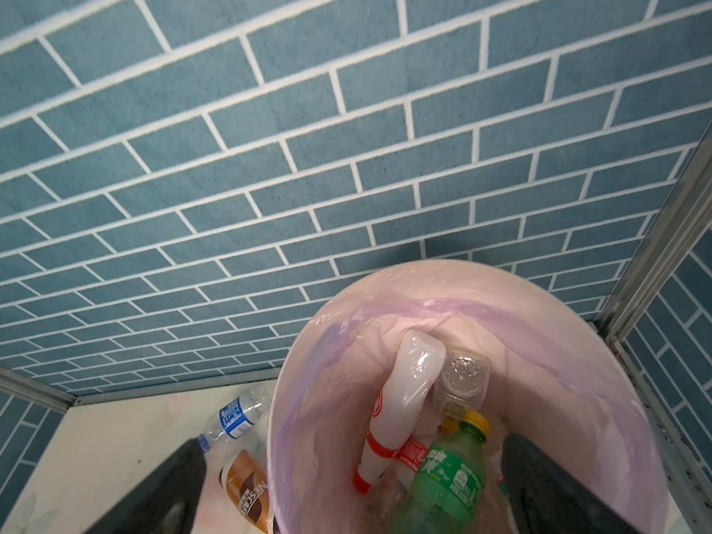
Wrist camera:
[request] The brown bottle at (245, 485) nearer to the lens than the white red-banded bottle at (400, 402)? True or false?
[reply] False
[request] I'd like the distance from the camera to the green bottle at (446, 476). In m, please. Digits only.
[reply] 0.292
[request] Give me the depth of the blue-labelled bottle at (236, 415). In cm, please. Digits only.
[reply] 51.7
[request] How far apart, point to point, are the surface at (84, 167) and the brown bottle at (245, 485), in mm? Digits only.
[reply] 438
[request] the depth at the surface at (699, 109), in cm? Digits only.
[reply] 30.4
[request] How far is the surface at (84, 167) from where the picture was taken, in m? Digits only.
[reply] 0.318
